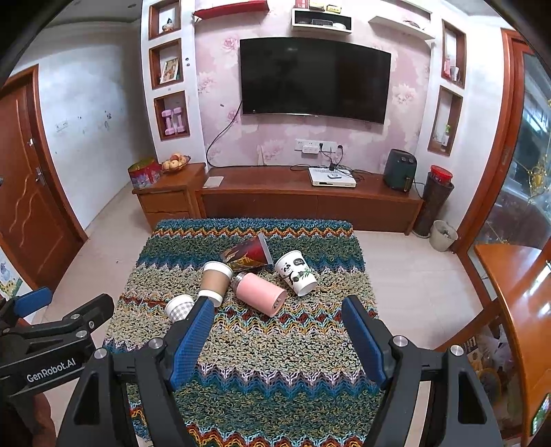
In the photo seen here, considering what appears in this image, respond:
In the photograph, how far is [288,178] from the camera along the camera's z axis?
1.51 meters

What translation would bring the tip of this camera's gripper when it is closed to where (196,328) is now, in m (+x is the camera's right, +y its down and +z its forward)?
(-0.040, 0.004, -0.040)

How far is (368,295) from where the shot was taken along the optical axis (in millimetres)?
461

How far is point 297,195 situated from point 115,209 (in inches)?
82.29

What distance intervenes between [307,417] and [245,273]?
1.048ft

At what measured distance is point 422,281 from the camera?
1252 millimetres

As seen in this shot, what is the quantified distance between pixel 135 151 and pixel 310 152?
2.38 m

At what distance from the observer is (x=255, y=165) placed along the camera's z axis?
5.522 feet

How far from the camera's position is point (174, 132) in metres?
1.39

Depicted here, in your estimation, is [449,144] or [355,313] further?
[449,144]

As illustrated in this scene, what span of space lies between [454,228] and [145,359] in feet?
7.08

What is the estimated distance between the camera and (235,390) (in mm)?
317

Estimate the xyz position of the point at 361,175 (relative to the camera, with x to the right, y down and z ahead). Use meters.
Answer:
(0.675, -0.553, 1.585)

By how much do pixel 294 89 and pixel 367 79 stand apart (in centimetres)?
53.8

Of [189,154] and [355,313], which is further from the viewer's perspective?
[189,154]

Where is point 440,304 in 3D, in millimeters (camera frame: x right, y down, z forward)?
(1109, 423, 1100)

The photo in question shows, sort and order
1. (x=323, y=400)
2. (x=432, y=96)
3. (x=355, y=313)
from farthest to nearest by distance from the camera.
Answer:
(x=432, y=96)
(x=323, y=400)
(x=355, y=313)

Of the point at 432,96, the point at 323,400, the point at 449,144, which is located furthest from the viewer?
the point at 449,144

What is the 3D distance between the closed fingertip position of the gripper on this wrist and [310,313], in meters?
0.33

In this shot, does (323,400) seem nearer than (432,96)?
Yes

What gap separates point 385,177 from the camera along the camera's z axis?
1.49 meters

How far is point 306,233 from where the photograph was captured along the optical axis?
624mm

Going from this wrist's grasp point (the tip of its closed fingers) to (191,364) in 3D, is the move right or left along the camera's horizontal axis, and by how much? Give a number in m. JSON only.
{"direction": "left", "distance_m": 0.040}

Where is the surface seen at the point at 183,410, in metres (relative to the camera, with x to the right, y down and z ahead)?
(-0.178, 0.313, 0.274)

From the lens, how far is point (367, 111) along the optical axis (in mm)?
1253

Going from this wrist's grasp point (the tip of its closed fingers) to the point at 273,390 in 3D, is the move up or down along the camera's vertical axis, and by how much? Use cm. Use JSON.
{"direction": "down", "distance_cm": 23.2}

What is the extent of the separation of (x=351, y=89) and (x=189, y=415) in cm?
179.4
